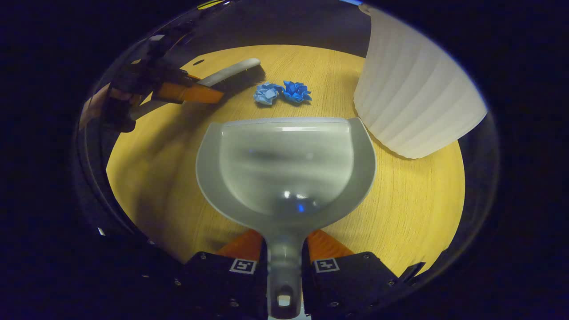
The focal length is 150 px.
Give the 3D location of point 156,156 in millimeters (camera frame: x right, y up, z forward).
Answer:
(-236, 38, 199)

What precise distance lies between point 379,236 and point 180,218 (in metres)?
0.276

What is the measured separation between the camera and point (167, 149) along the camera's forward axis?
200 millimetres

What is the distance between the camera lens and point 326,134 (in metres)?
0.165

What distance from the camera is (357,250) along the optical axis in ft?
0.453

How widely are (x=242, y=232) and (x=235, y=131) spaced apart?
0.143 meters

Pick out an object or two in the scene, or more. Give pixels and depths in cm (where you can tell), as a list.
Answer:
- broom [231,73]
- white bin [413,89]
- grey dustpan [286,164]: 16.6 cm
- blue paper balls [296,92]

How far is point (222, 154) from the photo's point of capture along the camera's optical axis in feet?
0.562

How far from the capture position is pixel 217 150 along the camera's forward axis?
0.167 metres

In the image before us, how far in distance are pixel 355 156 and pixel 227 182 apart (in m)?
0.153

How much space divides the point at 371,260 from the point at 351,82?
32.1 centimetres

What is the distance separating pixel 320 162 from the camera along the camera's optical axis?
0.161m

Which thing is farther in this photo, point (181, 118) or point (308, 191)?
point (181, 118)

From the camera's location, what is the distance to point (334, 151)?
161 millimetres

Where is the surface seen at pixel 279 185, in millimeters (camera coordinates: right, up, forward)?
(-2, -14, 161)

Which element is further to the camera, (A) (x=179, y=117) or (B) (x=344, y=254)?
(A) (x=179, y=117)

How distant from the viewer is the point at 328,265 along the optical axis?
6.8 cm

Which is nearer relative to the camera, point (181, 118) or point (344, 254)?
point (344, 254)
